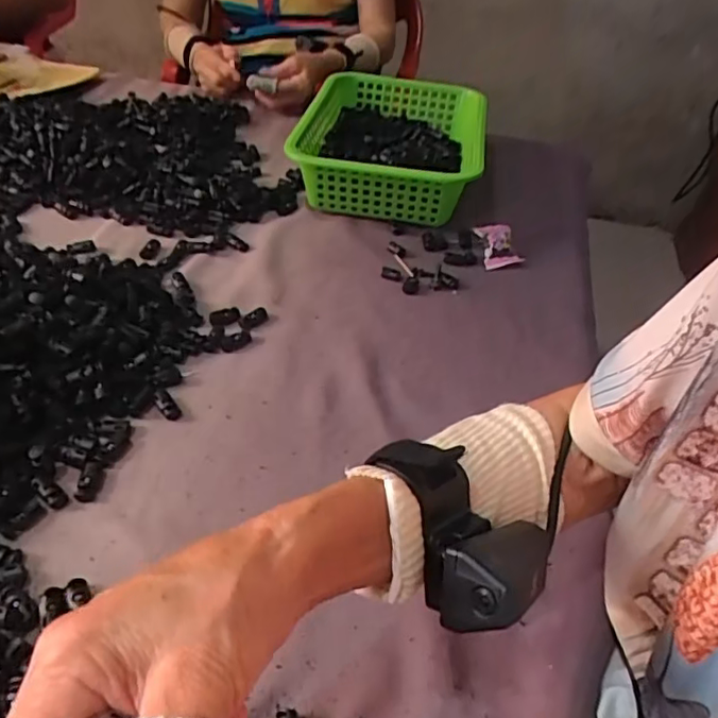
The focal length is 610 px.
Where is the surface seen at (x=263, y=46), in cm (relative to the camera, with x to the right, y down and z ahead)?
(-17.1, -56.2, 110.2)

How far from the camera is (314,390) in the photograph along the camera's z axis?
515 millimetres

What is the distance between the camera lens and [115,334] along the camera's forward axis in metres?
0.503

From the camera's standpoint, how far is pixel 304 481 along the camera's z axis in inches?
17.83

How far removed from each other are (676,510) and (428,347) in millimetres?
301

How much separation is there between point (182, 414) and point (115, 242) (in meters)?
0.269

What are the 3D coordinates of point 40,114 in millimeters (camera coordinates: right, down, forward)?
(-389, -299, 749)

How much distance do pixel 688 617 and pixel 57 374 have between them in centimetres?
43.3

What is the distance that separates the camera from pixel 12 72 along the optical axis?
0.909 metres

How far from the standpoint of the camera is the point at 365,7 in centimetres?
105.3

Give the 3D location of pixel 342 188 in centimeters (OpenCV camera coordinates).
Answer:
(-1.9, -19.3, 69.5)

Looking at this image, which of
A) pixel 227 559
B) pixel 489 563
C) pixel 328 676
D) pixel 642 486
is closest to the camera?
pixel 227 559

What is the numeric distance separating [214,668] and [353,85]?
33.54 inches

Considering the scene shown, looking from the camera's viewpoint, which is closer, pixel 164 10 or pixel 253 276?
pixel 253 276

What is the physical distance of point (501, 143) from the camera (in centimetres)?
91.3

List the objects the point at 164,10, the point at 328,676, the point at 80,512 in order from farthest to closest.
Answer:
the point at 164,10
the point at 80,512
the point at 328,676

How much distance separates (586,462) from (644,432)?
4.3 cm

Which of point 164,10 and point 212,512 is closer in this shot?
point 212,512

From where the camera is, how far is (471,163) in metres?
0.709

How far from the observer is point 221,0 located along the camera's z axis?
1.083 meters

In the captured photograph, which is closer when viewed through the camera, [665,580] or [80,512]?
[665,580]

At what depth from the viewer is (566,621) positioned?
1.231ft

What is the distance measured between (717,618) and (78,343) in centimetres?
44.8
